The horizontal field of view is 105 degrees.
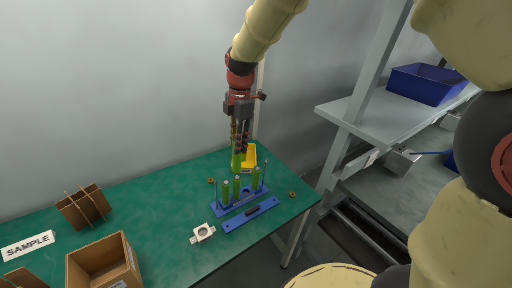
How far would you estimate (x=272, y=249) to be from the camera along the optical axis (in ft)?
4.978

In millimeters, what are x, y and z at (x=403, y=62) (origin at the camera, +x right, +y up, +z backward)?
(1524, 842, -2058)

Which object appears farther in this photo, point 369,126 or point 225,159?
point 225,159

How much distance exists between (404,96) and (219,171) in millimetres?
1073

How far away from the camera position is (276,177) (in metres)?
1.019

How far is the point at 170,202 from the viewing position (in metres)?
0.848

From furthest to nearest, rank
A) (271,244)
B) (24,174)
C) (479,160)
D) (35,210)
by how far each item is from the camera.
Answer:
(271,244) > (35,210) > (24,174) > (479,160)

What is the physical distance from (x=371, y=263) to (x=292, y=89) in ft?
3.365

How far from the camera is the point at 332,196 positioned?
1985 millimetres

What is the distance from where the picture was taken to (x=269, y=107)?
1.241 m

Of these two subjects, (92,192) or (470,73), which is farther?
(92,192)

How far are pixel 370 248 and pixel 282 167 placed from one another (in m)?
0.577

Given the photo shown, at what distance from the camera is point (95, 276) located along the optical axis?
608 millimetres

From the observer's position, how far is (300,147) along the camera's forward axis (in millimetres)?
1740

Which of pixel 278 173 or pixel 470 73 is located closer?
pixel 470 73

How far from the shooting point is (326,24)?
115.2cm

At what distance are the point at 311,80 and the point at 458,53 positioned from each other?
1.296 m

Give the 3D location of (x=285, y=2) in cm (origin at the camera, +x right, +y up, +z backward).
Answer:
(4.3, 20.8, -29.3)

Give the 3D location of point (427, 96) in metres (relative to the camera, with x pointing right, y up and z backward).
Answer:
(0.861, 0.238, -1.000)

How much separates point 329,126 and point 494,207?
1.827 metres

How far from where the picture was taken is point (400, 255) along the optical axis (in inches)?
39.07

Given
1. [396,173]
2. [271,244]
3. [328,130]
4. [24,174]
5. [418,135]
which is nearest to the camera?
[24,174]

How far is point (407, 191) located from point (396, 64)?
1639 mm
